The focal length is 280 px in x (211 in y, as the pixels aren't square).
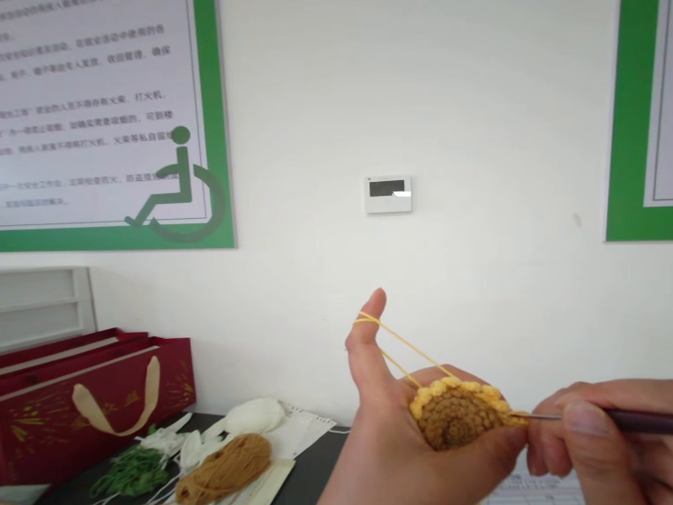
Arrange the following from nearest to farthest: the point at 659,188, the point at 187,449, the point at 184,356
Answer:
the point at 659,188 < the point at 187,449 < the point at 184,356

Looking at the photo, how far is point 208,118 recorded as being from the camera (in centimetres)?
60.8

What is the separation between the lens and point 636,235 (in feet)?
1.199

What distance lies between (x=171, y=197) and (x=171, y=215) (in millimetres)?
48

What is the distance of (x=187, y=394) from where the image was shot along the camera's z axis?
0.681m

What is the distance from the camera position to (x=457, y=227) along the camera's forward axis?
0.467 meters

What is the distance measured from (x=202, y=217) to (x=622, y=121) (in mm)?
765

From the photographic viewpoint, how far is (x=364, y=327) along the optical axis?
0.167m

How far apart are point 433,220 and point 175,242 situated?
0.548 metres

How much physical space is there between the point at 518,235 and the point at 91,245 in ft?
3.028

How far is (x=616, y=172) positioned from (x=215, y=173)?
0.708 metres

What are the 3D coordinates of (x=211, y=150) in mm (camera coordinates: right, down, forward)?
(-228, -257, 617)

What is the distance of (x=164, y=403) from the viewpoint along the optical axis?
2.091 ft

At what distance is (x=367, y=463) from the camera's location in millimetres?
115

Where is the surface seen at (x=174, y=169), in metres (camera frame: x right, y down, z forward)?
(-0.310, -0.215, 0.649)

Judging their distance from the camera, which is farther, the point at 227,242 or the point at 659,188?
the point at 227,242

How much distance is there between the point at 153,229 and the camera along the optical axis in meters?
0.686

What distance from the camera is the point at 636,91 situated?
363 mm

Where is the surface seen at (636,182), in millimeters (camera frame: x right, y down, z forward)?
(468, -147, 365)

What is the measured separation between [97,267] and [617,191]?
42.36 inches

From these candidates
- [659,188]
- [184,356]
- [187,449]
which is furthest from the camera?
[184,356]

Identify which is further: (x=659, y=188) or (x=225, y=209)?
(x=225, y=209)
